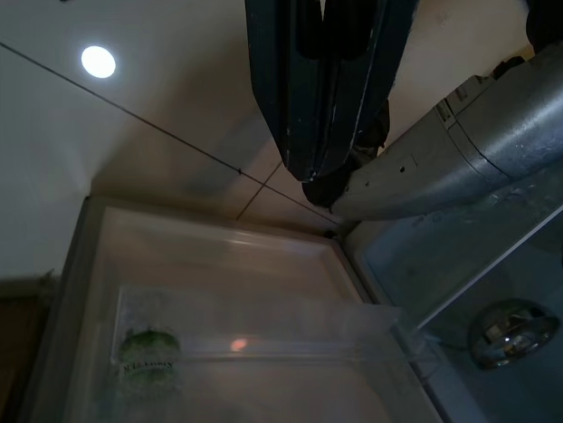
Pixel column 331, row 276 lies at roughly 773 millimeters from the camera.
From the lens, pixel column 172, row 367 is about 401 millimeters away.
Relative to the camera, pixel column 74, row 340 sits at a depth of 416 millimeters.
Between pixel column 93, row 262 and pixel column 329, row 267, the object deeper in the scene is pixel column 329, row 267.
Seen from the camera, pixel column 281, row 57 lies at a depth of 71 millimeters.
Pixel column 467, row 286 lies at roughly 649 millimeters from the camera.
